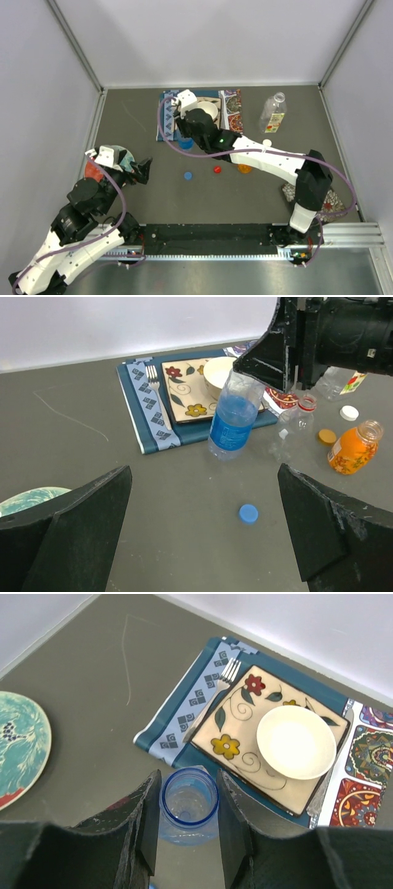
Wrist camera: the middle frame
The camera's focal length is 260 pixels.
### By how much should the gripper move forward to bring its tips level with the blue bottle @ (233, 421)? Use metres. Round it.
0.17 m

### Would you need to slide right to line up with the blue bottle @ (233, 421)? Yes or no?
yes

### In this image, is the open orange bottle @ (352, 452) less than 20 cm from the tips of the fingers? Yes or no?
no

